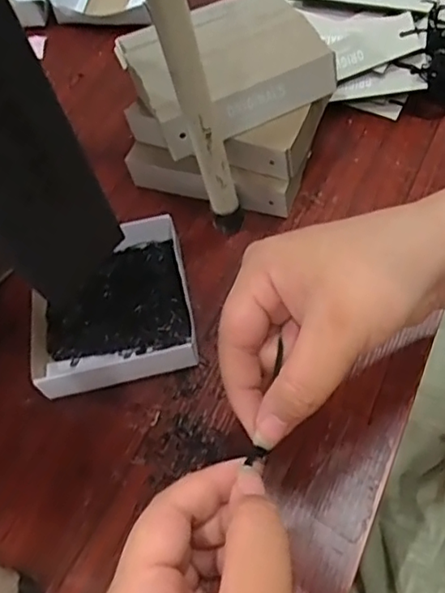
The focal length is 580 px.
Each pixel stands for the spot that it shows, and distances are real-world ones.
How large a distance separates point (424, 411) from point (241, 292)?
1.021 feet

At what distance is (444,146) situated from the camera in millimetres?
444

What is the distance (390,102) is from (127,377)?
0.30 metres

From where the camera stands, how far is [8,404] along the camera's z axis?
40.1 centimetres

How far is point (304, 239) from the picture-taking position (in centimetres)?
24.8

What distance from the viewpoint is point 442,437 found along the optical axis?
1.596ft

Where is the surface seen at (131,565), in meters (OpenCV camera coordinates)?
(-0.029, 0.089, 0.215)

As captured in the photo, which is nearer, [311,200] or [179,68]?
[179,68]

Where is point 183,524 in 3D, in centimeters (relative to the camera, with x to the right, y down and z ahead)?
(-1.3, 8.2, 22.9)

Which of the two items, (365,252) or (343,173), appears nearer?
(365,252)

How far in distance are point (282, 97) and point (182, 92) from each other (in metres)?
0.10

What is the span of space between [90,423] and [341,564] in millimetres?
167

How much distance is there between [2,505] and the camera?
36.8cm

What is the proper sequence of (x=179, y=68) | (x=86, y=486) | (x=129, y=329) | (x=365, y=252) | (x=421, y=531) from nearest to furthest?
(x=365, y=252) < (x=179, y=68) < (x=86, y=486) < (x=129, y=329) < (x=421, y=531)

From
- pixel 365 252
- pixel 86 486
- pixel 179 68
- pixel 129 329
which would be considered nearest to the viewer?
pixel 365 252

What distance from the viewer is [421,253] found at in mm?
240

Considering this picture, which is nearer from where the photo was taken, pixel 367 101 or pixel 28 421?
pixel 28 421

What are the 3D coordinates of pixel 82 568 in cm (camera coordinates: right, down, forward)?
(-7.3, 14.2, 34.2)

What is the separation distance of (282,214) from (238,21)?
14.7cm

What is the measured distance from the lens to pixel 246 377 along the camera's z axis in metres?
0.26

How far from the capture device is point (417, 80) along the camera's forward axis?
17.32 inches

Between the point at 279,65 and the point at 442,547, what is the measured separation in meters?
0.35

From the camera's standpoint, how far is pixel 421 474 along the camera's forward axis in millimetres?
490
